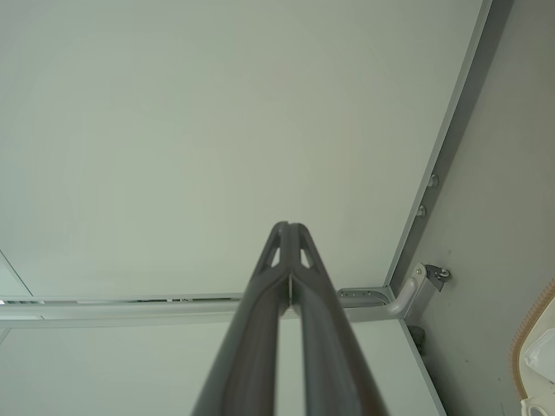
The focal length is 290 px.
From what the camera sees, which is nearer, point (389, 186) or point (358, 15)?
point (358, 15)

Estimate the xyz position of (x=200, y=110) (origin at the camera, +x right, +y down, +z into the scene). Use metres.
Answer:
(-0.154, -0.196, 0.572)

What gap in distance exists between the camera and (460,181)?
25.92 inches

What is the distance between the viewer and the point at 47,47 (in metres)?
0.484

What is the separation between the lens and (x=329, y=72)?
545 mm

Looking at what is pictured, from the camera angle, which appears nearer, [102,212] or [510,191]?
[510,191]

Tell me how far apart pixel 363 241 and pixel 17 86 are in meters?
0.846

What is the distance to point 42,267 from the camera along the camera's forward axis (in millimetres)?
759

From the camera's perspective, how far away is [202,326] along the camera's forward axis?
760 millimetres

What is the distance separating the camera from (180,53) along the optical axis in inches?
20.16

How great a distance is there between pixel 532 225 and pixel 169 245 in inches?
30.78

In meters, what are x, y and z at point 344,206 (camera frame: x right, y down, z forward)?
(0.172, -0.003, 0.724)

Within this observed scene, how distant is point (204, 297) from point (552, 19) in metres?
0.991

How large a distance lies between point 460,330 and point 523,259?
256mm

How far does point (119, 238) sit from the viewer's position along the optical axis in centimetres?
72.4

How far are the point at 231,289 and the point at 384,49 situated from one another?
727mm

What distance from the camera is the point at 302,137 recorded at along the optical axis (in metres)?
0.617

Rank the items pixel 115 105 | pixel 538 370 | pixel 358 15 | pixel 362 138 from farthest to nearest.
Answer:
1. pixel 362 138
2. pixel 115 105
3. pixel 358 15
4. pixel 538 370

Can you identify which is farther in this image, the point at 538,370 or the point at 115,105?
the point at 115,105

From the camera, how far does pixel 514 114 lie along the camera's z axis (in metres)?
0.509

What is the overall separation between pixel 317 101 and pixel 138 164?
1.337ft

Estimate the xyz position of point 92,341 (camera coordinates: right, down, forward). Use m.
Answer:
(-0.469, 0.341, 0.712)

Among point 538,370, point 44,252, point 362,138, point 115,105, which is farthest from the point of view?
point 44,252
